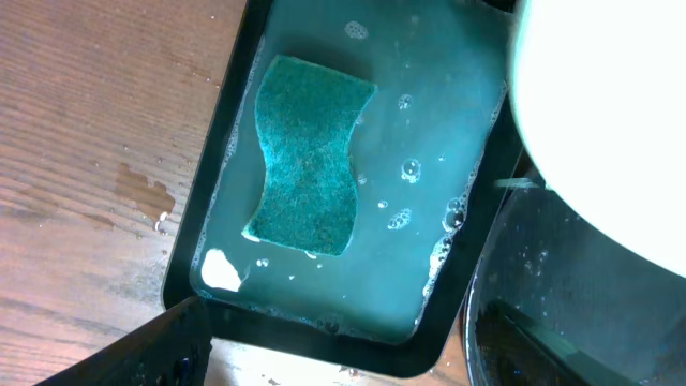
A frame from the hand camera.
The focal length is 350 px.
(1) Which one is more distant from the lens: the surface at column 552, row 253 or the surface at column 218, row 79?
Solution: the surface at column 552, row 253
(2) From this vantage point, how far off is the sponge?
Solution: around 21.4 cm
